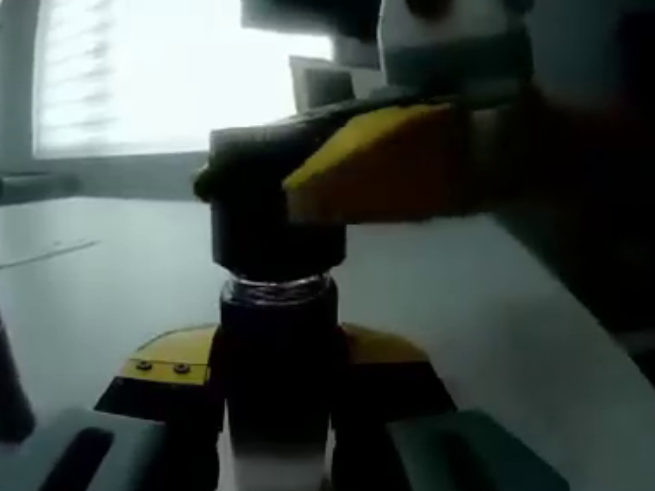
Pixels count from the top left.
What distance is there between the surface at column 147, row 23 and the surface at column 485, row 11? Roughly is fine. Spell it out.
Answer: one hundred sixty-three centimetres
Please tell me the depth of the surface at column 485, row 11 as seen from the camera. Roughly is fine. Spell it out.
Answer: fourteen centimetres
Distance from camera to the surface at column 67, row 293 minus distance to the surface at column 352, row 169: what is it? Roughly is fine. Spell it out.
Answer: twenty-three centimetres
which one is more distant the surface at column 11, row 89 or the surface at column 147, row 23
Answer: the surface at column 11, row 89
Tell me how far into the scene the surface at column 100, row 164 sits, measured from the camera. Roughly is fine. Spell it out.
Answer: one hundred forty-eight centimetres
